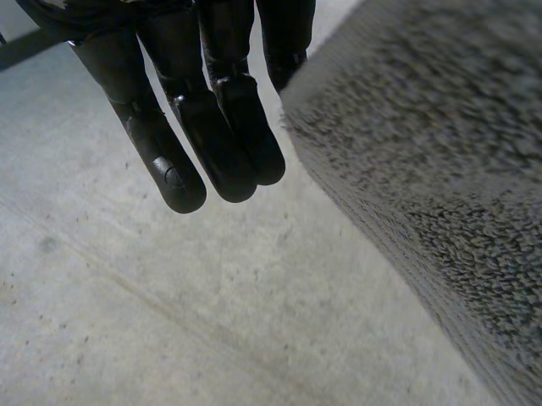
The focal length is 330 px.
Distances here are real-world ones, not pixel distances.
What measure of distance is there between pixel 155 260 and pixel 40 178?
445 mm

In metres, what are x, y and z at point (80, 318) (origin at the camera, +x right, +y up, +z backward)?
(-0.419, -0.246, -0.720)

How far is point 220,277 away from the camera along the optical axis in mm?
794

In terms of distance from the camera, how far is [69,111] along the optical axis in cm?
109.7

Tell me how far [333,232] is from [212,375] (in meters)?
0.45

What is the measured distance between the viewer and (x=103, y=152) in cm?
99.9

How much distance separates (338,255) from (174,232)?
423 mm

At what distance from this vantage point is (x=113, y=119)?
1087mm

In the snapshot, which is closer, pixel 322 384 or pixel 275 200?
pixel 322 384

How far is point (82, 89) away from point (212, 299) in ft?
3.02

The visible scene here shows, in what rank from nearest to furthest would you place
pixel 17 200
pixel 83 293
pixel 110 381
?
pixel 110 381 < pixel 83 293 < pixel 17 200

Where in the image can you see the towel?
[423, 152]

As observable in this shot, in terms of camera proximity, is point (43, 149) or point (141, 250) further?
point (43, 149)

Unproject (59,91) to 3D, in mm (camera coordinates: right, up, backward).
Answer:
(-739, 399, -1149)

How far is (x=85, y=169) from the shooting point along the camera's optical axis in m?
0.96

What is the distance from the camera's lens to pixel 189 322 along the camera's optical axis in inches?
28.70

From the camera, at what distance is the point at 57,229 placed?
840mm

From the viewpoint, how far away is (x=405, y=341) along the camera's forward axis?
732 millimetres
